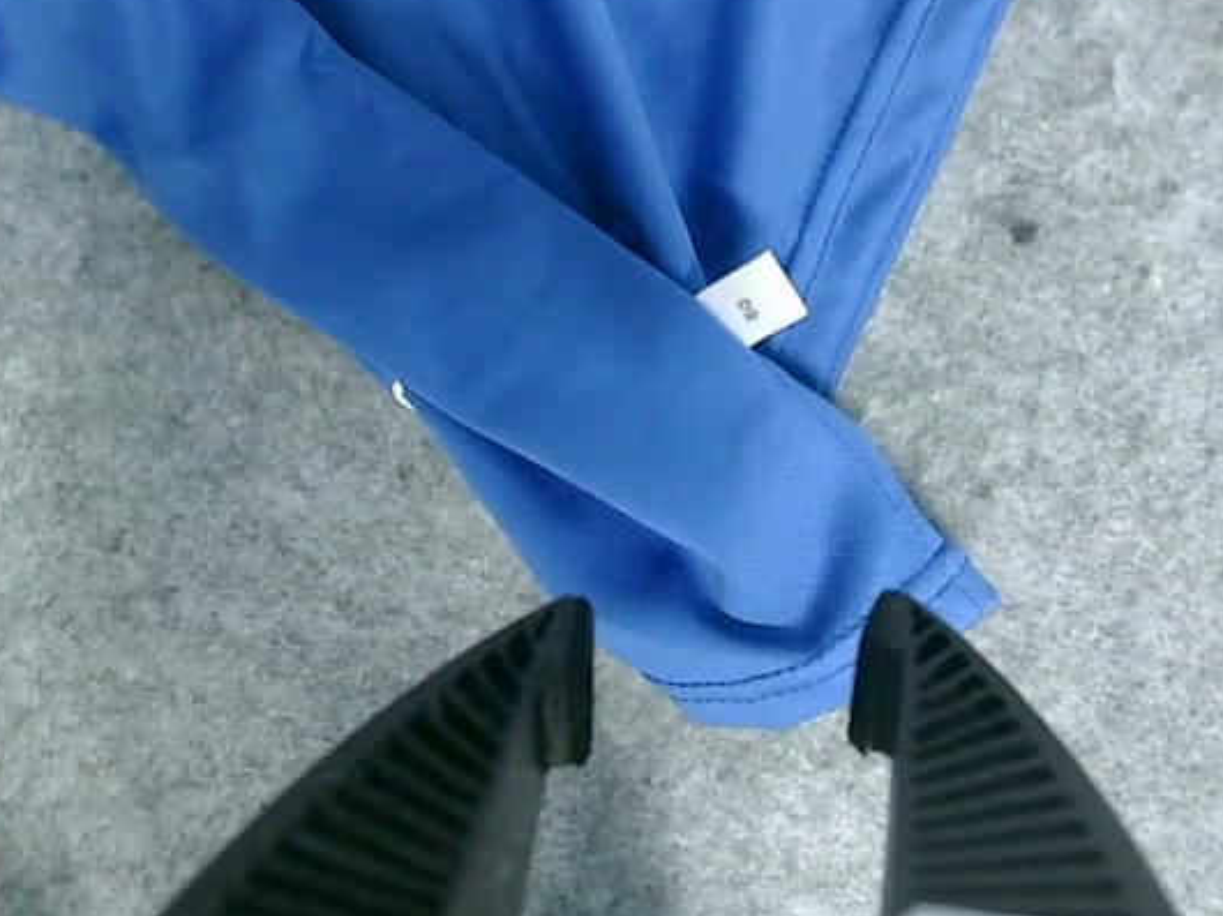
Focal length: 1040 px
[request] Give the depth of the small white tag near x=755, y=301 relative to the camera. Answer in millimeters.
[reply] 217mm
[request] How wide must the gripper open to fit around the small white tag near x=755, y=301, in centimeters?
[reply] 1.6cm
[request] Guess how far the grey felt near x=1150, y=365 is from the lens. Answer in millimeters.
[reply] 229mm
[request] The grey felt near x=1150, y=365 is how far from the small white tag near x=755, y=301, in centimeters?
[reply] 8.9cm
